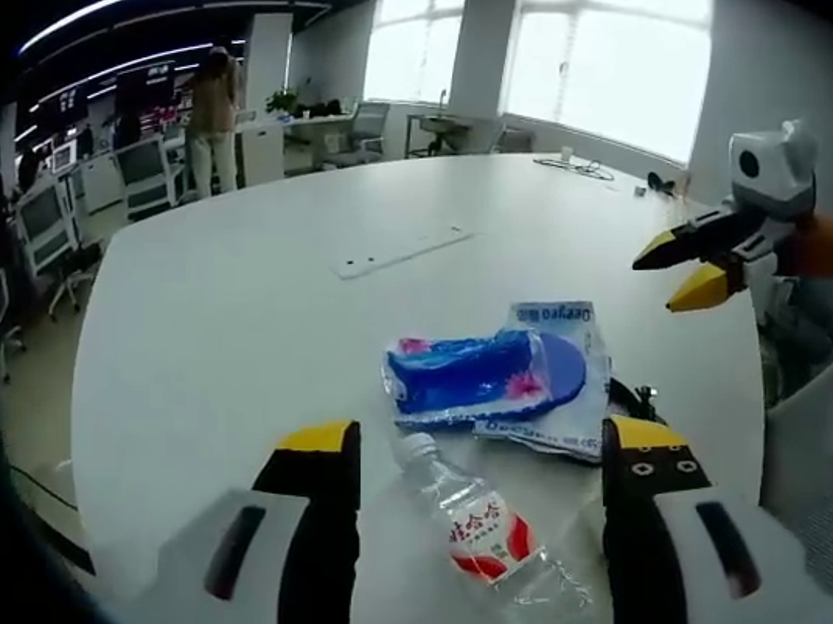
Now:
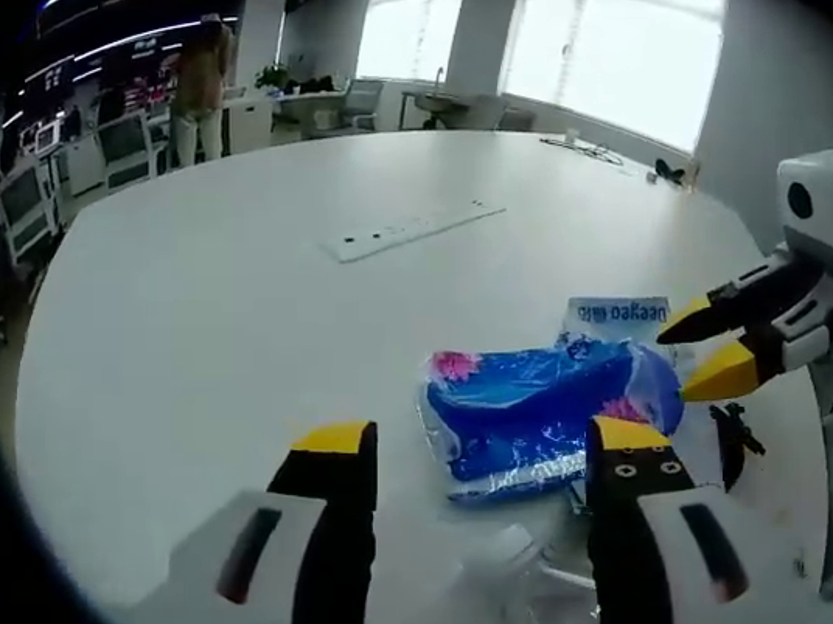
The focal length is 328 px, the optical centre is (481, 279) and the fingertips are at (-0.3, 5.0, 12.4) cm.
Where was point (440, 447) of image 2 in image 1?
[393, 395]
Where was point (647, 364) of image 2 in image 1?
[543, 347]
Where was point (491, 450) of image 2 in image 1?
[429, 398]
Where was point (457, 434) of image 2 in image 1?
[405, 384]
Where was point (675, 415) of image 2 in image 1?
[573, 388]
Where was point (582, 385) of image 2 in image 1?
[490, 359]
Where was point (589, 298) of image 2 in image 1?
[529, 303]
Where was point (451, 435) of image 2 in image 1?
[401, 385]
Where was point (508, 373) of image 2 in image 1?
[449, 351]
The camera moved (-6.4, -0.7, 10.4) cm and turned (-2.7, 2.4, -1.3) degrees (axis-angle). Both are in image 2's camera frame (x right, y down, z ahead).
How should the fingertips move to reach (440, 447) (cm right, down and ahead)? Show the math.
Match in image 1: (393, 395)
Lens distortion: too large to triangulate
Depth ≈ 15.0 cm
Right of the camera ≈ -2.1 cm
Down from the camera ≈ 8.6 cm
From the fingertips = (right, down, depth) − fingertips = (-2.1, 8.6, 15.0) − (-0.3, 5.0, 12.4) = (-1.8, 3.6, 2.6) cm
Between the fingers? no
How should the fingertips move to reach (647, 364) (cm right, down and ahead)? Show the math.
Match in image 1: (543, 347)
Lens distortion: too large to triangulate
Depth ≈ 18.9 cm
Right of the camera ≈ 10.8 cm
Down from the camera ≈ 5.5 cm
From the fingertips = (right, down, depth) − fingertips = (10.8, 5.5, 18.9) − (-0.3, 5.0, 12.4) = (11.1, 0.5, 6.5) cm
Between the fingers? no
